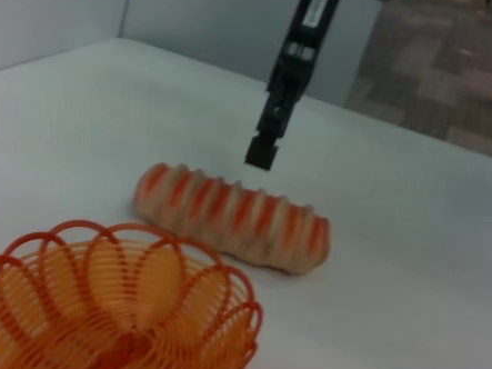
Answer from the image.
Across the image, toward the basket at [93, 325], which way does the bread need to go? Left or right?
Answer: left
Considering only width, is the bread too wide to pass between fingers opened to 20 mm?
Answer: yes
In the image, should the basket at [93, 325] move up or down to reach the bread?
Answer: up
